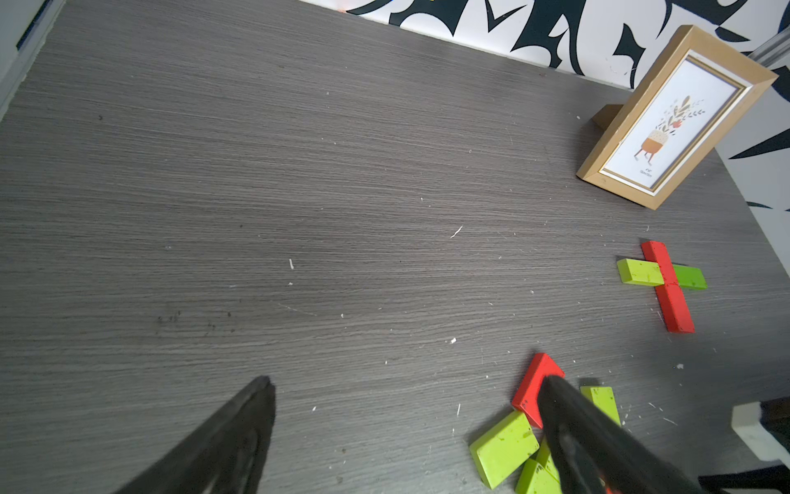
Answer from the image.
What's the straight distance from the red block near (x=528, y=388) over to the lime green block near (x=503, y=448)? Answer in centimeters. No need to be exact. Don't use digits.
Six centimetres

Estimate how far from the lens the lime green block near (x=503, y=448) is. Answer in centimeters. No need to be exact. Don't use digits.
Twenty-four centimetres

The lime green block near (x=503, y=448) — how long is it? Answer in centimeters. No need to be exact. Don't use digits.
Six centimetres

